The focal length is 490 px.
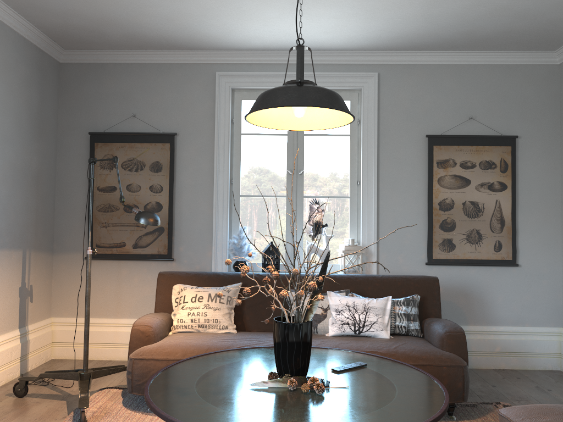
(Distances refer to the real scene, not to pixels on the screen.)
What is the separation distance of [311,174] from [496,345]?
2159 millimetres

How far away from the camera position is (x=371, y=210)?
4.27 metres

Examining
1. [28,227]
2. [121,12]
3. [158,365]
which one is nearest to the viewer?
[158,365]

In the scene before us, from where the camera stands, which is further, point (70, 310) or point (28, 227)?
point (70, 310)

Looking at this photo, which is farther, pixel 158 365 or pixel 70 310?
pixel 70 310

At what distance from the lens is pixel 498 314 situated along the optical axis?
13.8ft

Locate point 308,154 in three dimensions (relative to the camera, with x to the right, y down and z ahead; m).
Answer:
(0.24, -0.48, 4.37)

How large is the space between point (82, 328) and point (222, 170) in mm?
1854

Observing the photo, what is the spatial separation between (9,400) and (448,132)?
3956mm

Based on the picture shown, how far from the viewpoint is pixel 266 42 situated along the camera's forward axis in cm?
410

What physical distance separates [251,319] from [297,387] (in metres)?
1.56

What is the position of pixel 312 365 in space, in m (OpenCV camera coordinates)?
(0.15, 0.79, 2.43)

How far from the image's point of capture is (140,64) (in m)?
4.41

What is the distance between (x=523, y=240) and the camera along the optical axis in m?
4.24

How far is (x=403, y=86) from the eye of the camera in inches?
170

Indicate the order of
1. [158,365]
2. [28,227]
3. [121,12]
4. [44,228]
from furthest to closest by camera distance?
[44,228] > [28,227] > [121,12] > [158,365]

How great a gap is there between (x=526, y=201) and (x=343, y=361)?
105 inches

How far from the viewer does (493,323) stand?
13.8 ft

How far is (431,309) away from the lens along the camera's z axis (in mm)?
3605

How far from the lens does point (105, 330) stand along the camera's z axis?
4281mm

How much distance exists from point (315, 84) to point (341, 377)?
52.9 inches

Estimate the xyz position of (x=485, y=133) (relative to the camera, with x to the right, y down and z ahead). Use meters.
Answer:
(1.79, -0.65, 4.29)

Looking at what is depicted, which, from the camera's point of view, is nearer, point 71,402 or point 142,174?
point 71,402
